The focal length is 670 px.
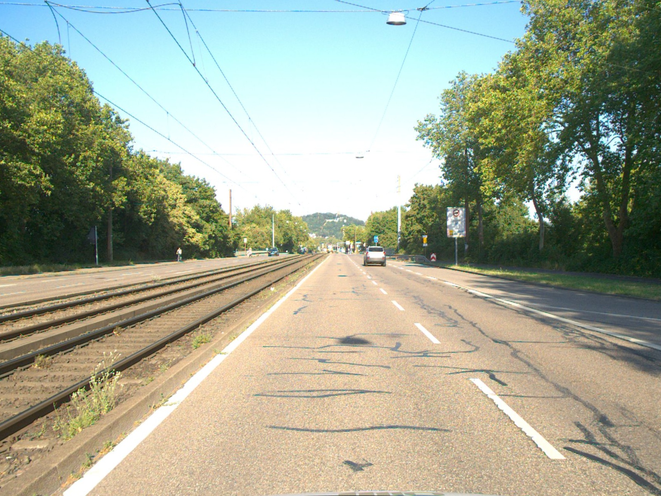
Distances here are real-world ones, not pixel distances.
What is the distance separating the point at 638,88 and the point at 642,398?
2376cm

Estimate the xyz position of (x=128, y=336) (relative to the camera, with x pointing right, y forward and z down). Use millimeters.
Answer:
(-3876, 12966, 1618)

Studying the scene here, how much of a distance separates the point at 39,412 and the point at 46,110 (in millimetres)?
47509

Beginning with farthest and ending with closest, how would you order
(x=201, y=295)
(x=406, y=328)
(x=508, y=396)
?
(x=201, y=295)
(x=406, y=328)
(x=508, y=396)

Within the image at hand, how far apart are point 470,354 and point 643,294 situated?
52.9 feet

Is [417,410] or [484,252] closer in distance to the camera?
[417,410]

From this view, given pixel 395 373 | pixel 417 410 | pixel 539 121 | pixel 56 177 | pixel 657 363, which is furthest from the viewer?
pixel 56 177

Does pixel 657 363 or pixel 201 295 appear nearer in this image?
pixel 657 363

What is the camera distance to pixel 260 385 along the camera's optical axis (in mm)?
7633

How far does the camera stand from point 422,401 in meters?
6.89

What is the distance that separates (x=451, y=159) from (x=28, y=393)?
5791 cm

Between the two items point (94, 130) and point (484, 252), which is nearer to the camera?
point (94, 130)

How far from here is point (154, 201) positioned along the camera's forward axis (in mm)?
75968

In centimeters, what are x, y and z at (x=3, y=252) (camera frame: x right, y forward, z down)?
(-2560, 5331, 36)

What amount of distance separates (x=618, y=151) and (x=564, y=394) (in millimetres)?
28573

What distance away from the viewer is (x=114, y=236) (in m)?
68.4

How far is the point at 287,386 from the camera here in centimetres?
748

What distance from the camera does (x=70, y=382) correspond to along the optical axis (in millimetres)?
8668

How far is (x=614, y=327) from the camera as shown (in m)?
13.3

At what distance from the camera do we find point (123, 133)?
69221 mm

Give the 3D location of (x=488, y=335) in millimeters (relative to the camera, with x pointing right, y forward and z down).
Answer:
(2892, 12086, 1519)

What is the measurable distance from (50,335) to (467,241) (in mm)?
59998

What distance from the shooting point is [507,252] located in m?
57.3
